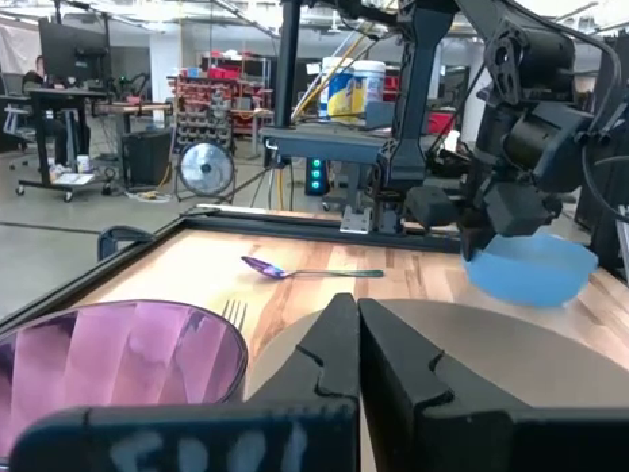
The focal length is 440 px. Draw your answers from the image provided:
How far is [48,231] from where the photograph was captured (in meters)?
2.66

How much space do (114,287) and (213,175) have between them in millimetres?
2498

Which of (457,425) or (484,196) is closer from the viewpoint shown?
(457,425)

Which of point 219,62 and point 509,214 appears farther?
point 219,62

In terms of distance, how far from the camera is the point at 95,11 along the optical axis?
3.68 m

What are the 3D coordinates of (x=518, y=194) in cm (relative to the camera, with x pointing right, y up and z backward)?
(22.1, 4.6, -47.0)

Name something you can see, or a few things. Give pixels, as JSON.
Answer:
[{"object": "bowl", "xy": [533, 268]}, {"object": "tumbler", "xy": [89, 371]}]

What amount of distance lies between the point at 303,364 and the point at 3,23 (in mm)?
4681

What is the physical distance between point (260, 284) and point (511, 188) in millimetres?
301

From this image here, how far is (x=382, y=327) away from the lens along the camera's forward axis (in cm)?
8.6

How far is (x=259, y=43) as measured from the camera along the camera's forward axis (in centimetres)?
379.5

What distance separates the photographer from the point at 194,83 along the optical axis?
3.17 metres

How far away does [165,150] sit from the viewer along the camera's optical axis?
3.50 meters

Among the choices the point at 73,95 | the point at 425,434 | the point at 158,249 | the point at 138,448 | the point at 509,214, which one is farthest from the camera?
the point at 73,95

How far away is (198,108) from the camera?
3.20 m

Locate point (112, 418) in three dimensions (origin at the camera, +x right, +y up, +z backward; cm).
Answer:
(-1.6, -1.5, -3.6)

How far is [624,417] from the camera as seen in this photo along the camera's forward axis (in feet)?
0.12

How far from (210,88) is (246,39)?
0.92 m
